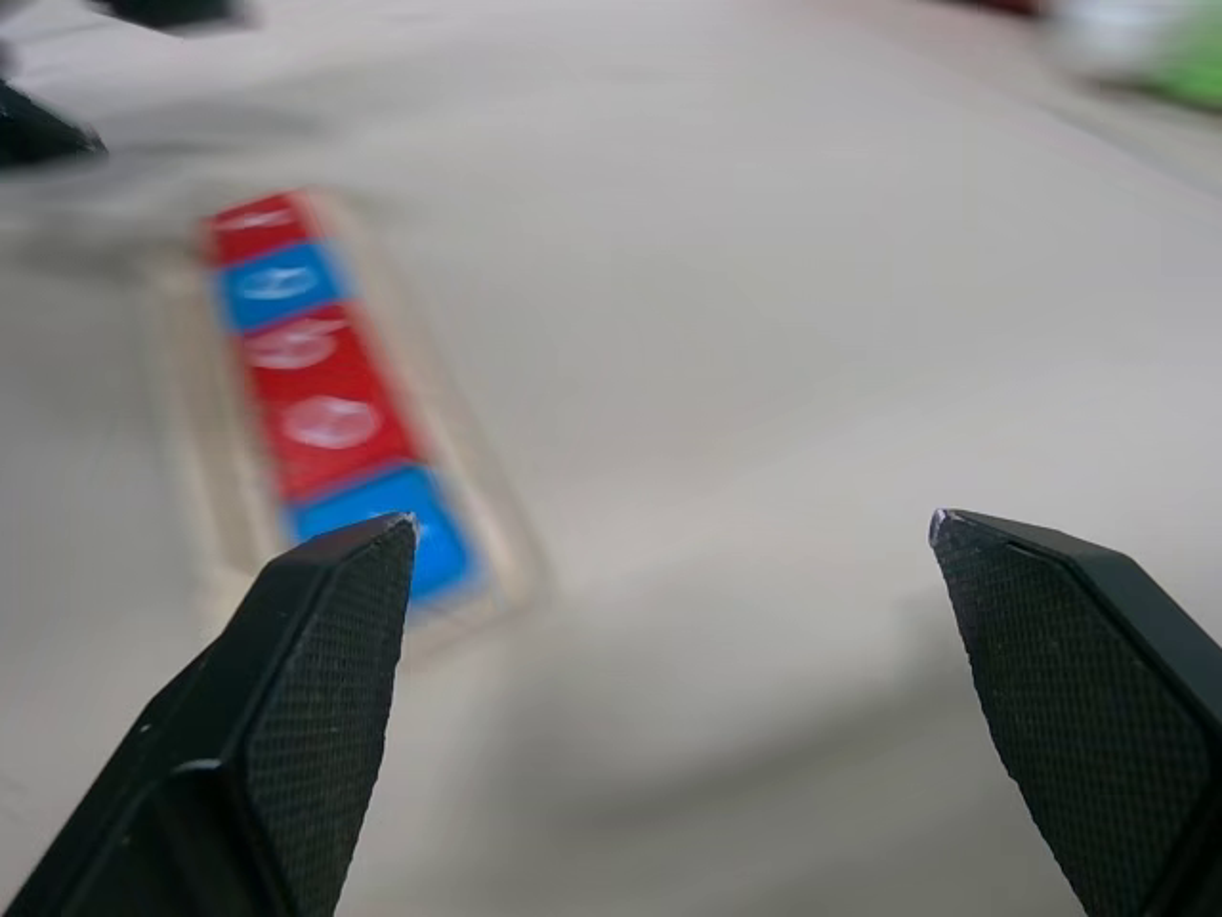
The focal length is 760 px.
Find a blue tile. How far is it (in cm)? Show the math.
Location: (270, 287)
Edge pixels: (223, 304), (331, 266)
Size in pixels = √((331 − 223)² + (304 − 266)²) = 114 px
True size ≈ 3.1 cm
Distance from the camera = focal length × true size ÷ size in pixels = 760 × 3.1 ÷ 114 = 20.7 cm
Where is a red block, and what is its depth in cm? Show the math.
Location: (329, 411)
Edge pixels: (263, 420), (383, 382)
Size in pixels = √((383 − 263)² + (420 − 382)²) = 126 px
True size ≈ 2.9 cm
Distance from the camera = focal length × true size ÷ size in pixels = 760 × 2.9 ÷ 126 = 17.5 cm
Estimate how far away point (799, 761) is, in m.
0.11
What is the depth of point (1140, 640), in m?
0.07
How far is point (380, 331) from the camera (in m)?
0.20
